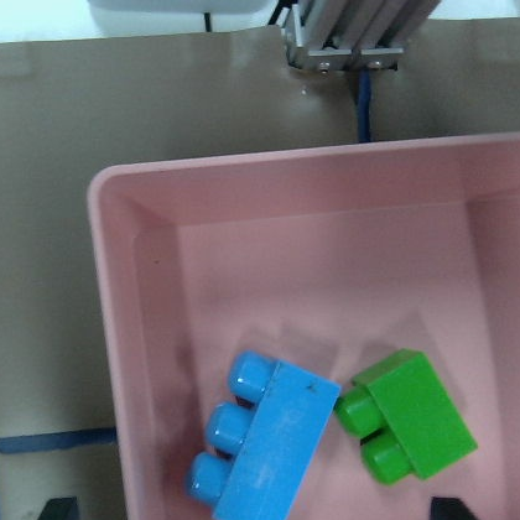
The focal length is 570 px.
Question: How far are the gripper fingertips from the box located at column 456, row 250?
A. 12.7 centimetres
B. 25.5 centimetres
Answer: B. 25.5 centimetres

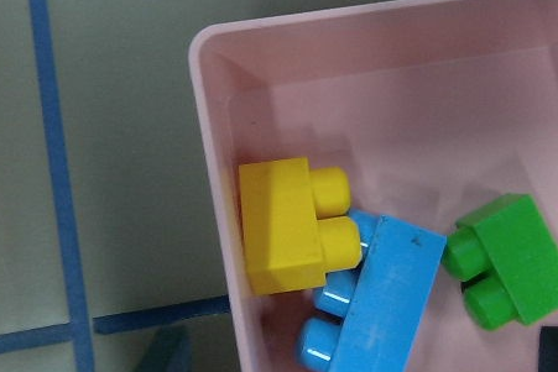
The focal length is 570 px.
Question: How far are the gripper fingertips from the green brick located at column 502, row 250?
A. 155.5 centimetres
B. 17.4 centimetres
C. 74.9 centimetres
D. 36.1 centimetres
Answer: B. 17.4 centimetres

